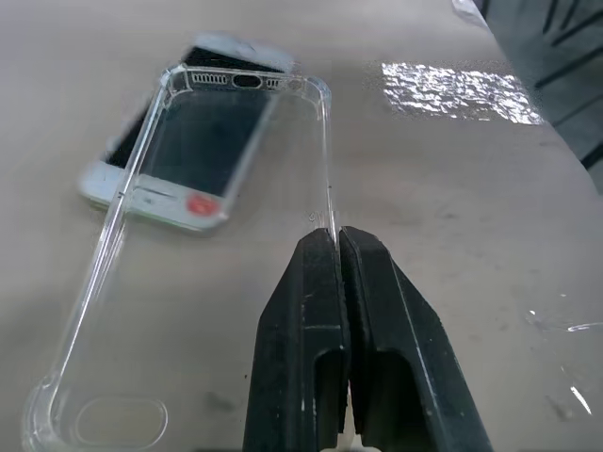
Is the spot at <384, 38> more than 40cm from where the picture was taken? (yes/no)
no
How far away from the viewer does the spot at <149, 159> sit, in centimetres?
Estimated at 14.5cm.
What is the depth value of the spot at <189, 234>, in centimetres?
Around 13.0cm.
Calculate the distance from the spot at <304, 270> to the spot at <585, 401>. Use centimetres.
About 11.3cm apart.
Depth-wise, which is further back, the spot at <585, 401> or the spot at <304, 270>?
The spot at <585, 401> is the farther one.
what is distance of the spot at <203, 191> to the camera
Use centimetres.
14.1cm or so.
What distance separates the spot at <122, 310> from the camera, in centimetres?
Approximately 11.1cm.
Distance of the spot at <189, 234> relative to the spot at <203, 191>, in centimetres?
approx 1.9cm
